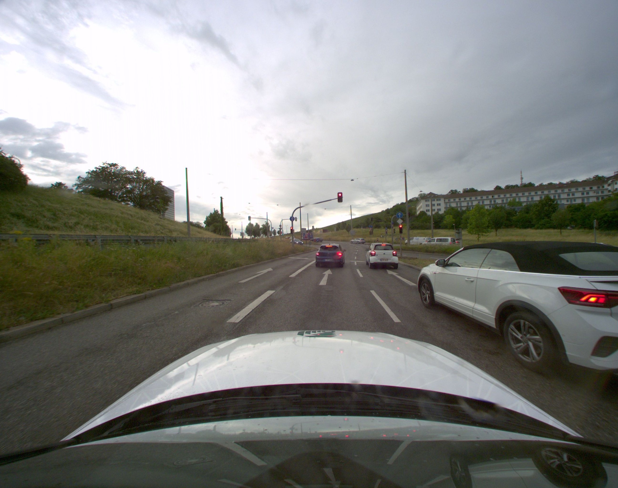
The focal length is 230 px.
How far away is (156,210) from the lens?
157 ft

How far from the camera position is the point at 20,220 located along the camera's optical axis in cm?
1917

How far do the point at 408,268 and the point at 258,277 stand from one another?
859 cm

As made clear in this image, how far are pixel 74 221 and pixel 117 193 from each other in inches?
1084

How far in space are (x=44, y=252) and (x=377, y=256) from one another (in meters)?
13.5

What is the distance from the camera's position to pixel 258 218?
170 feet

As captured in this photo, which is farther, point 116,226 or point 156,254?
point 116,226

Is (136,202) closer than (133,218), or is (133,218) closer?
(133,218)

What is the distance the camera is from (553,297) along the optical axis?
2.48 metres

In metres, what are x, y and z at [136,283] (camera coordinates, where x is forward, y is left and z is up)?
(7.23, 5.54, -1.26)

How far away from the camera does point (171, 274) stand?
8.48 meters

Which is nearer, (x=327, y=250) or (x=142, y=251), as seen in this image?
(x=142, y=251)

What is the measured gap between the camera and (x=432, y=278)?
5.02 metres

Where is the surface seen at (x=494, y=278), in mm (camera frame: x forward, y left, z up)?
(3302, -2593, -509)

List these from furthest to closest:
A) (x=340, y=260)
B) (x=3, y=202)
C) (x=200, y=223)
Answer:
(x=200, y=223) > (x=3, y=202) > (x=340, y=260)

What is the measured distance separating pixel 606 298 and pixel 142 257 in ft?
39.5

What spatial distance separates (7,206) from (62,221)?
12.3ft

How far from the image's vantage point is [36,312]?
14.8 ft

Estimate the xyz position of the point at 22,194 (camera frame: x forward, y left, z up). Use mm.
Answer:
(23929, 30114, 4943)

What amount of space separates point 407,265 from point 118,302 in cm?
1430

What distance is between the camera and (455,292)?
4221mm

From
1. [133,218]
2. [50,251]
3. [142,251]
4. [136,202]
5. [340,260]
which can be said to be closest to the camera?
[50,251]

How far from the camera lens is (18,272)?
4.93 meters
